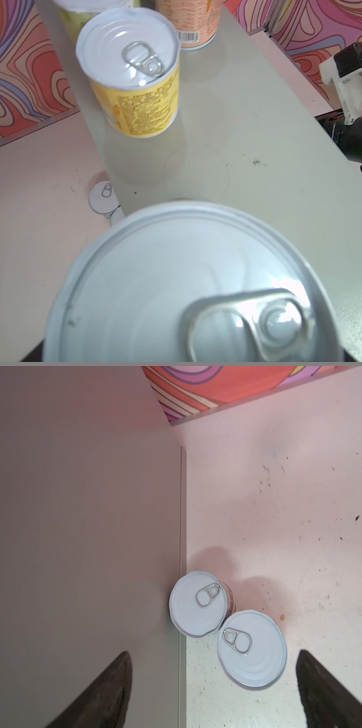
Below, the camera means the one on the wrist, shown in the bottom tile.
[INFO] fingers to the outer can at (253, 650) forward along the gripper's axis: 8.7 cm
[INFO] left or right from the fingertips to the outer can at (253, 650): right
